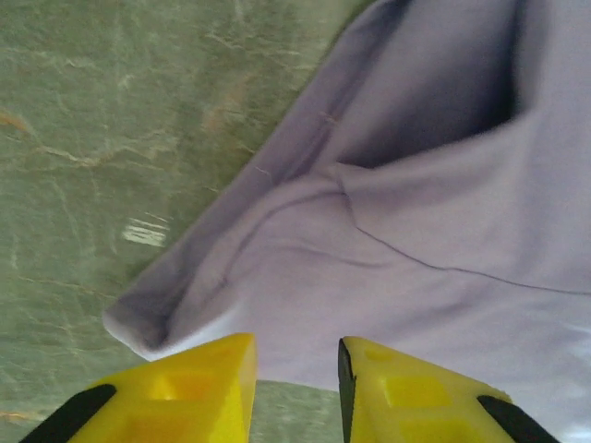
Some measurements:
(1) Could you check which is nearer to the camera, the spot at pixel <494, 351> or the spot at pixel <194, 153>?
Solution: spot at pixel <194, 153>
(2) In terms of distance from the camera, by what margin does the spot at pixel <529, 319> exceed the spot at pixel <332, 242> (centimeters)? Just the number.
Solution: 3.9
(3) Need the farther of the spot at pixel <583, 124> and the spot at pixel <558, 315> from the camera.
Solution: spot at pixel <558, 315>
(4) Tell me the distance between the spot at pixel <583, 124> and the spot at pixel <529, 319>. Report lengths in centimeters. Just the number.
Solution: 10.2
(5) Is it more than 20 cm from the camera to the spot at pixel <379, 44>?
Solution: no
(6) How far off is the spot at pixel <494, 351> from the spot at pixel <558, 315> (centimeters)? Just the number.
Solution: 3.7
